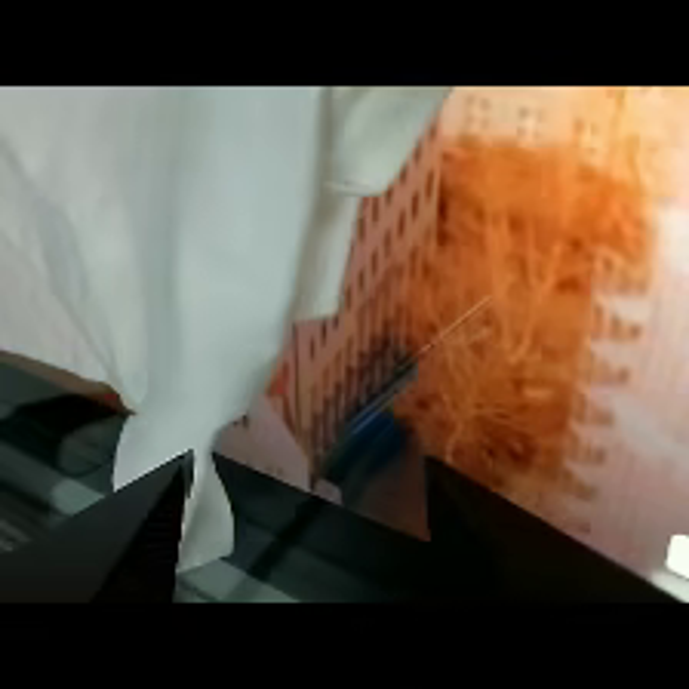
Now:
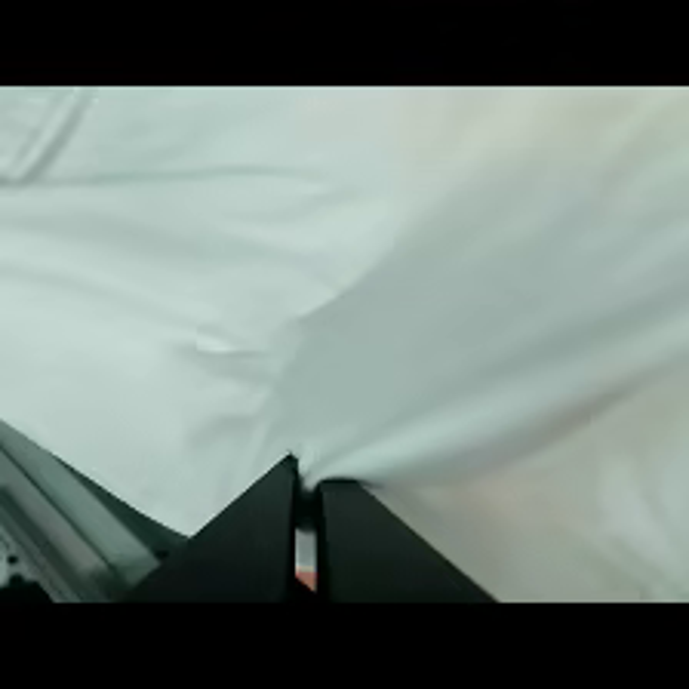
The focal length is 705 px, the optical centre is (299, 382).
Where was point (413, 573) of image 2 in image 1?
on the gripper
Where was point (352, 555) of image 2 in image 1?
on the gripper
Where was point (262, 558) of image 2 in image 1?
on the gripper
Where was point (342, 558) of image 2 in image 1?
on the gripper
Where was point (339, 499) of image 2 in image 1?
on the gripper
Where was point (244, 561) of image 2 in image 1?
on the gripper
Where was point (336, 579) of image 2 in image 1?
on the gripper
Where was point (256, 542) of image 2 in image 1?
on the gripper
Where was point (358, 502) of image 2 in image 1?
on the gripper
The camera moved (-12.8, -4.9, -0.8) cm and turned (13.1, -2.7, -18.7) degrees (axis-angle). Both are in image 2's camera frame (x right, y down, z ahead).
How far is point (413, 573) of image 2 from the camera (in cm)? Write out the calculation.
Match in image 1: it moves with the camera, so can't triangulate
Depth by eye ≈ 13.0 cm
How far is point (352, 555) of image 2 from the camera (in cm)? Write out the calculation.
Match in image 1: it moves with the camera, so can't triangulate
Depth by eye ≈ 13.7 cm
